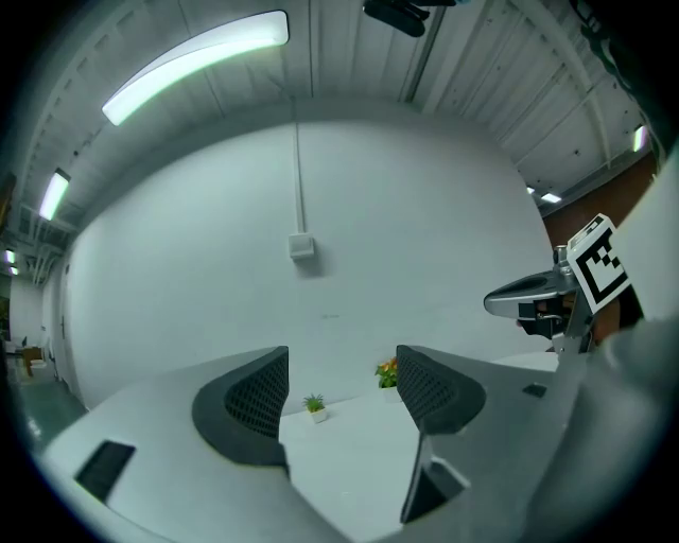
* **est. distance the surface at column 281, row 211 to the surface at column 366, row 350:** 0.65 meters
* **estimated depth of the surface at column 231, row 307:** 0.54 meters
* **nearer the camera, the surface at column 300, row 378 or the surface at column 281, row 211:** The surface at column 300, row 378
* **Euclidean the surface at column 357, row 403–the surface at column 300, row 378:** 0.22 meters
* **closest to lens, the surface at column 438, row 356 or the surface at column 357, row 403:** The surface at column 438, row 356
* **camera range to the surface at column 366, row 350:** 0.54 meters
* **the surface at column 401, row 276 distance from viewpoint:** 0.61 meters
